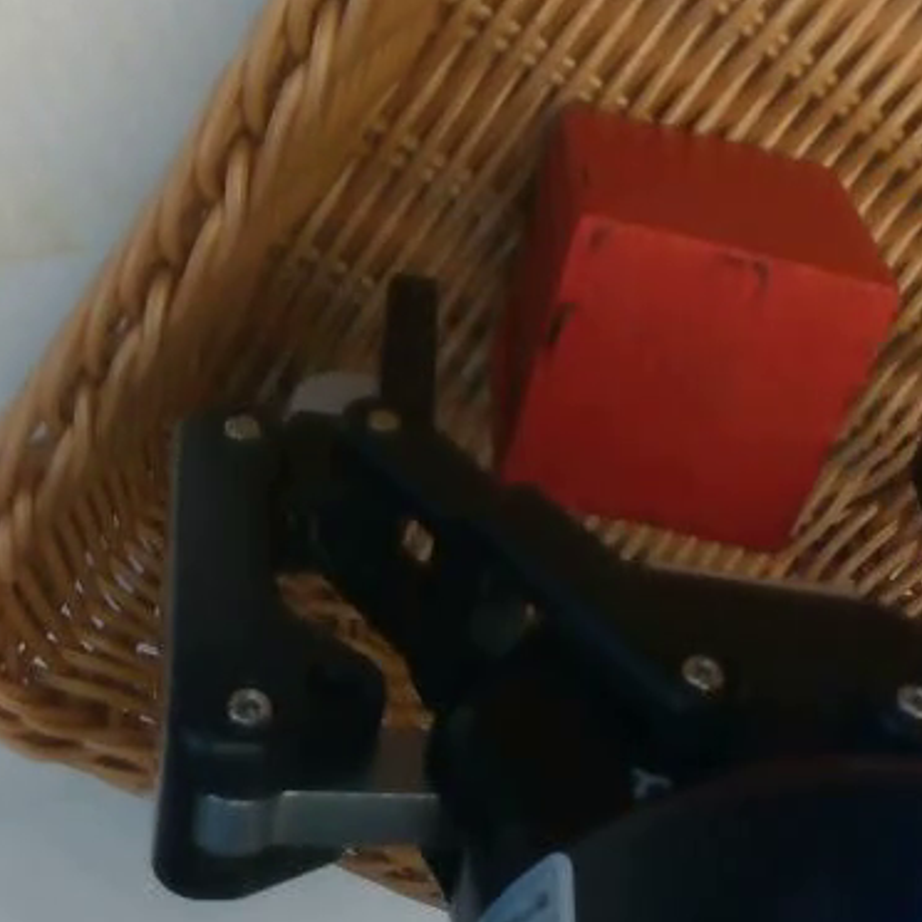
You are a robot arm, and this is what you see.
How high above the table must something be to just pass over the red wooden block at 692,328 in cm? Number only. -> 7.1
